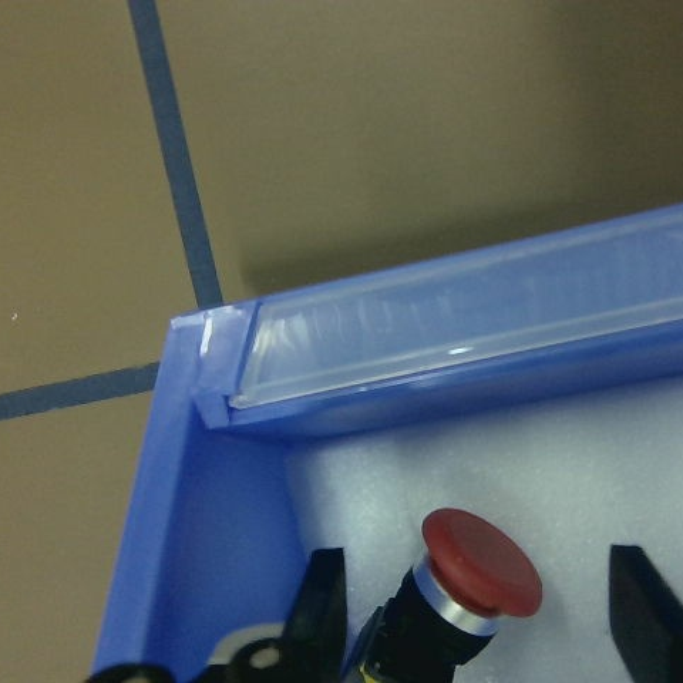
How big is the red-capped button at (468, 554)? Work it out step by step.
Physical size: about 3.8 cm
Edge pixels: (429, 515), (528, 615)
Size in pixels = sqrt((528 - 429)^2 + (615 - 515)^2) = 141 px
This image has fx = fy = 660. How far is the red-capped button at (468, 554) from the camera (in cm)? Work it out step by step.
Depth = focal length * physical size / size in pixels = 660 * 3.8 / 141 = 17.8 cm
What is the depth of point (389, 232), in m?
0.227
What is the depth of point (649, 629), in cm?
12.2
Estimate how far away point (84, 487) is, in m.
0.254
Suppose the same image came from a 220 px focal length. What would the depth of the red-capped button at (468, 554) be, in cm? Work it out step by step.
Depth = focal length * physical size / size in pixels = 220 * 3.8 / 141 = 5.9 cm
